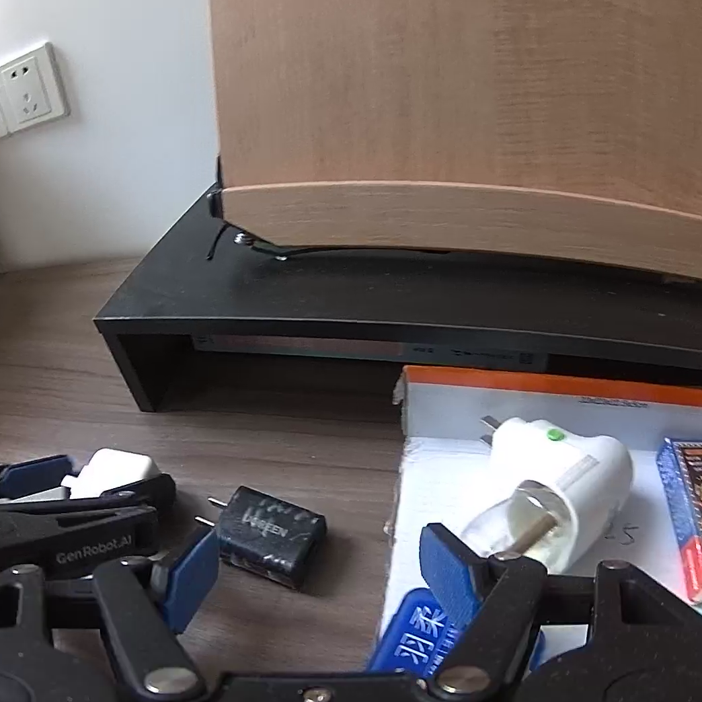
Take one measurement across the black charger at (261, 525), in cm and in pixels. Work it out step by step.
True span ≈ 3.6 cm
Endpoints: (244, 568), (273, 496)
Span in the image = √((273 - 244)² + (568 - 496)²) = 78 px
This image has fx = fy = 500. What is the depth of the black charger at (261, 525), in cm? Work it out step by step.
Depth = focal length · true span / span in the image = 500 · 3.6 / 78 = 23.1 cm
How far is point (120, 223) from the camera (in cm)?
45.8
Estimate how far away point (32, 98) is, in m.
0.357
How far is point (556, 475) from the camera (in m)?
0.178
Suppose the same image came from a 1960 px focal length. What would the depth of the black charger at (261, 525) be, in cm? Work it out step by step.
Depth = focal length · true span / span in the image = 1960 · 3.6 / 78 = 90.5 cm
